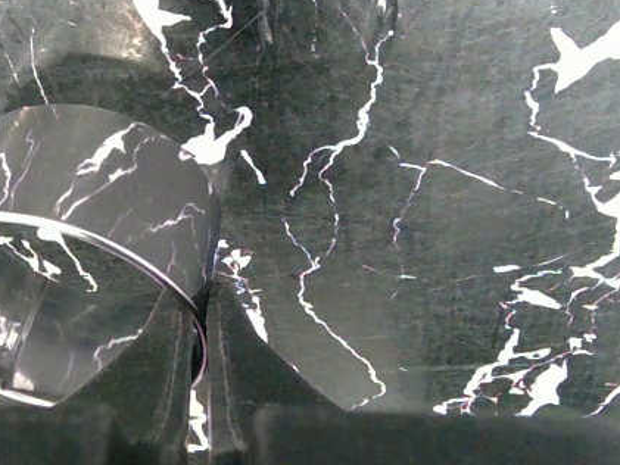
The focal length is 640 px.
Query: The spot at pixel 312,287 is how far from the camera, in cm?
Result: 18.7 centimeters
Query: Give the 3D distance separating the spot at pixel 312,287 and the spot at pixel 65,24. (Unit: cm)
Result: 9.9 centimeters
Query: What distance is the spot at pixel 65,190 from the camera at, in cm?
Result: 11.2 centimeters
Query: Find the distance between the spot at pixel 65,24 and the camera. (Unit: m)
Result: 0.127 meters
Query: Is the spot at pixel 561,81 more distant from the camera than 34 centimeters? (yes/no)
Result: No
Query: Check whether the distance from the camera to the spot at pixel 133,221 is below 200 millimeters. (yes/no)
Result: Yes
